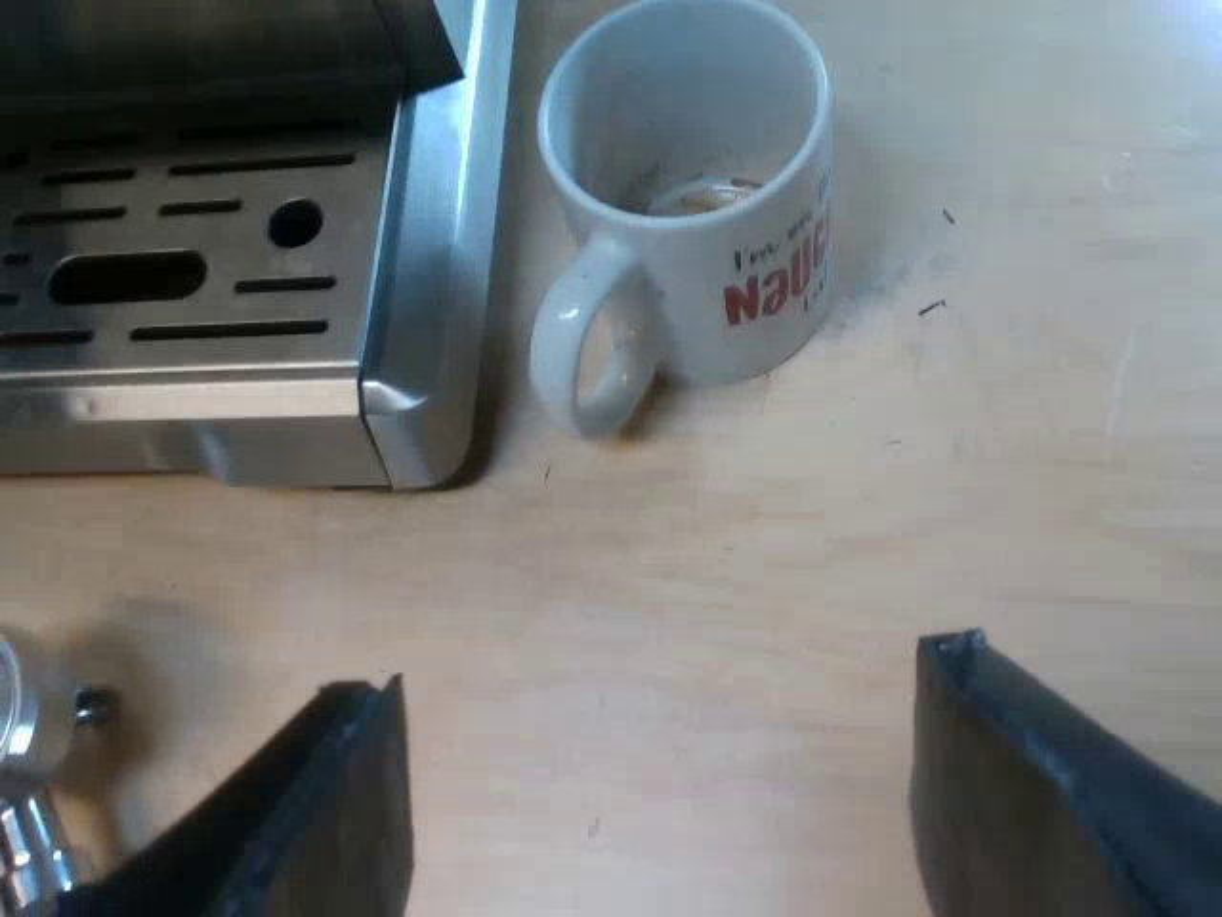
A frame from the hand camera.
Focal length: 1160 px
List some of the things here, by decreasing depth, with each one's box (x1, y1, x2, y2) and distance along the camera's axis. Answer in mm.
- white mug: [531, 0, 831, 436]; 395 mm
- silver espresso machine: [0, 0, 517, 487]; 385 mm

